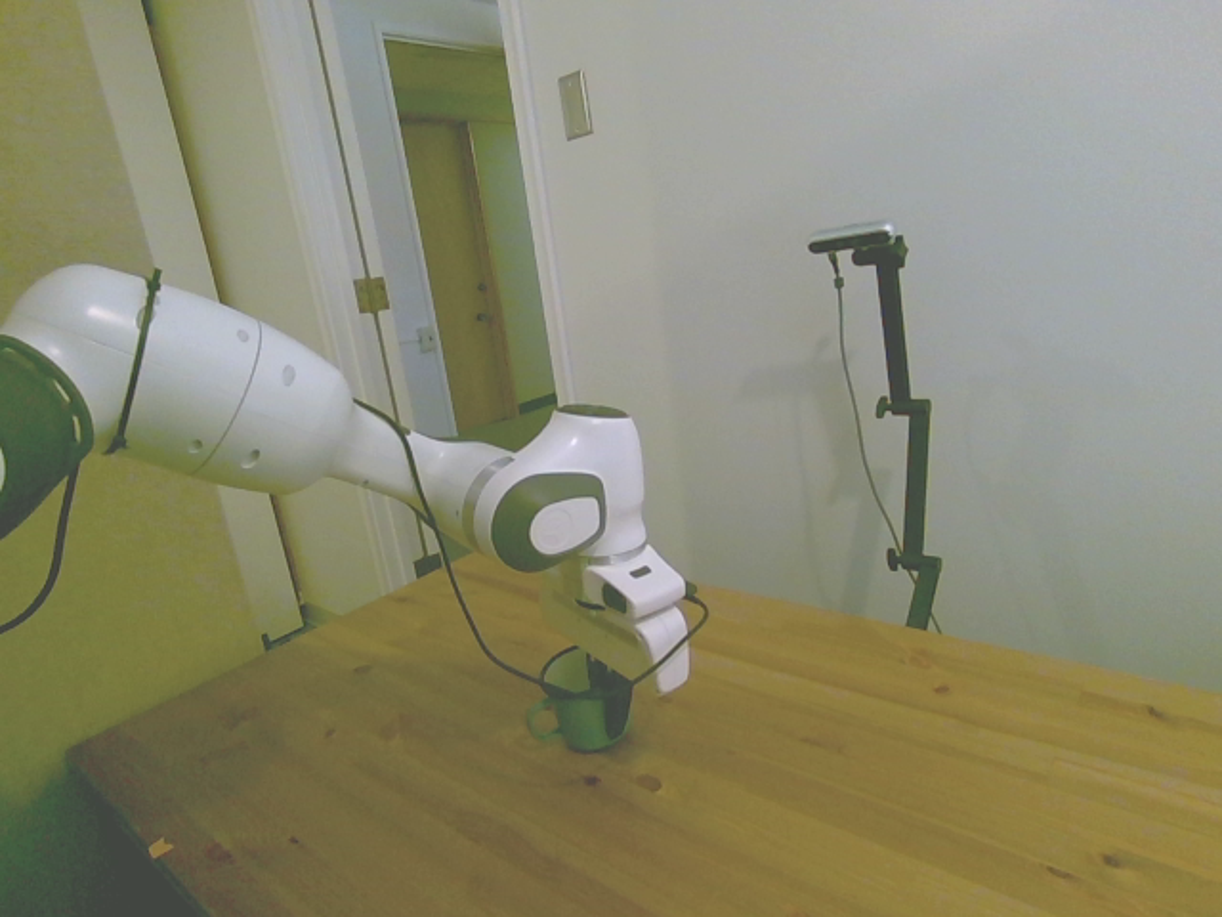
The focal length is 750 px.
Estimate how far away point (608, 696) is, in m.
0.759
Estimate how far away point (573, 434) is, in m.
0.646
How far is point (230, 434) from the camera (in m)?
0.445
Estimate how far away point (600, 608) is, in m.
0.709
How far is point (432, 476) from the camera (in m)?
0.674
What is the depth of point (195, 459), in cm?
45.0
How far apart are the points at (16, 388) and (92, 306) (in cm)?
7.4
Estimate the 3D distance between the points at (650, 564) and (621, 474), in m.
0.093
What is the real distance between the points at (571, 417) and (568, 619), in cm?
23.5
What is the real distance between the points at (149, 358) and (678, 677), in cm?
48.0
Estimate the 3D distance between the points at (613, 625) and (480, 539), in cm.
17.0
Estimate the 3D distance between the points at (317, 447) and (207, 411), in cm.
7.0
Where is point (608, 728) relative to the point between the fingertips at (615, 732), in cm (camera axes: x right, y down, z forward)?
-0.8, -0.7, -1.0
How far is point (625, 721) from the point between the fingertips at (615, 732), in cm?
2.0
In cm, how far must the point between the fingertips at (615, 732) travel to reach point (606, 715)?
2.7
